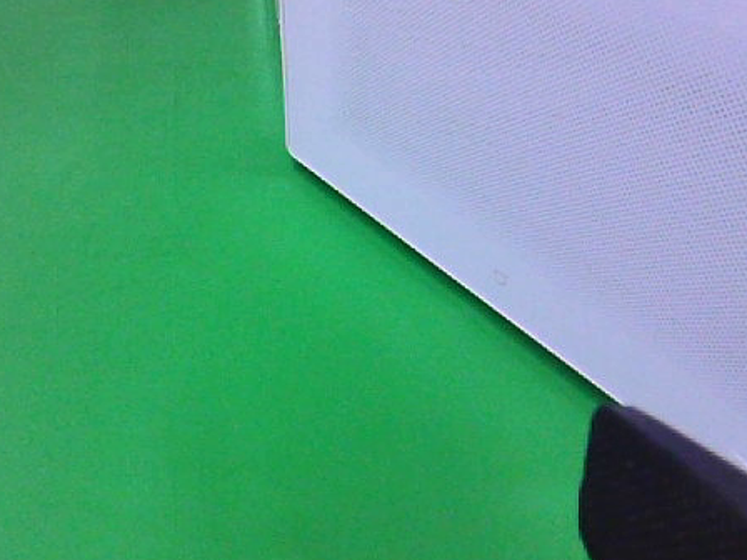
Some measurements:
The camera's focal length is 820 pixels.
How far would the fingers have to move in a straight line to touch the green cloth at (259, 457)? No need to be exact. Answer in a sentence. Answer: The gap from the gripper tips to the green cloth at (259, 457) is around 0.30 metres.
